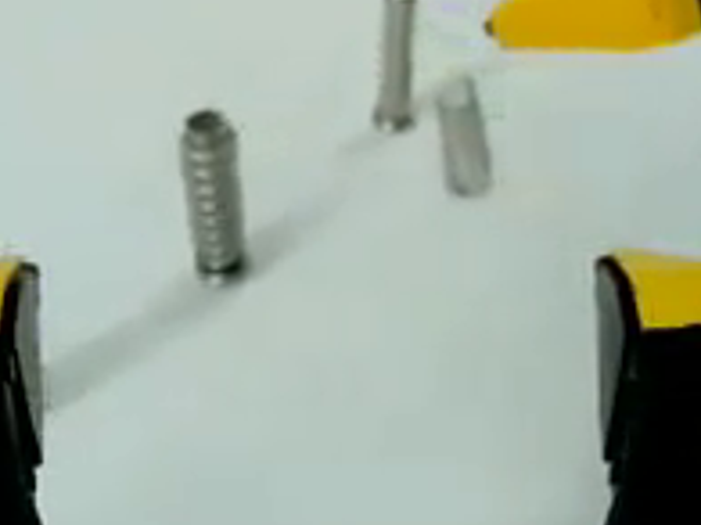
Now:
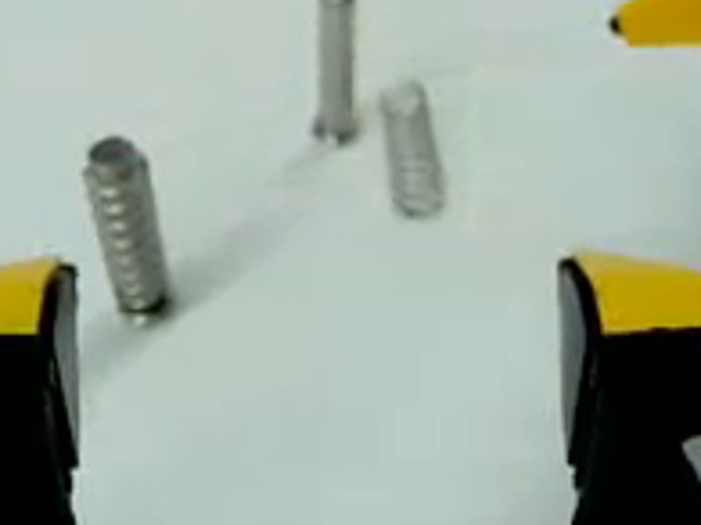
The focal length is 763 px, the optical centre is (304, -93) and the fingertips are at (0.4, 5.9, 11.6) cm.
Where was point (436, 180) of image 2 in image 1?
[486, 168]
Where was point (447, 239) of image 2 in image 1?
[495, 225]
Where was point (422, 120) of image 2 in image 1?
[473, 112]
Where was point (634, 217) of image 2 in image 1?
[675, 210]
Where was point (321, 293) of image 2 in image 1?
[378, 264]
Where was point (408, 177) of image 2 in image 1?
[460, 165]
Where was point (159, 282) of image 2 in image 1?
[237, 246]
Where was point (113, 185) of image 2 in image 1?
[205, 151]
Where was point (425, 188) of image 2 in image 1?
[477, 176]
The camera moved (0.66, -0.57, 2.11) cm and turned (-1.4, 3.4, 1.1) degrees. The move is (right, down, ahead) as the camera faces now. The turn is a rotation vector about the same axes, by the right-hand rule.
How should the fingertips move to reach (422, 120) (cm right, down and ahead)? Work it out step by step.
Match in image 1: (473, 112)
Lens distortion: small
With the camera's turn undone = (473, 112) rotated by (1.4, -3.4, -1.1) degrees = (429, 87)
Parallax in y = 87 - 120 = -33 px
Pixels from centre = 87 - (-93) = 180 px
Depth = (focal length * move down - pixels from centre * move ahead) / parallax = (763 * (-0.57) - 180 * 2.11) / (-33) = (-434.91 - 379.8) / (-33) = -814.71 / (-33) = 24.7 cm
Right of the camera: about 4.0 cm
Down from the camera: about 7.1 cm
From the fingertips = (right, down, depth) - fingertips = (4.0, 7.1, 24.7) - (0.4, 5.9, 11.6) = (3.6, 1.2, 13.1) cm
Between the fingers? no
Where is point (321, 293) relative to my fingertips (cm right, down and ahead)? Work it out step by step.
Match in image 1: (378, 264)
Lens distortion: too large to triangulate
Depth by eye: about 19.1 cm
Right of the camera: about 0.5 cm
Down from the camera: about 10.6 cm
From the fingertips = (right, down, depth) - fingertips = (0.5, 10.6, 19.1) - (0.4, 5.9, 11.6) = (0.1, 4.7, 7.5) cm
Between the fingers? no
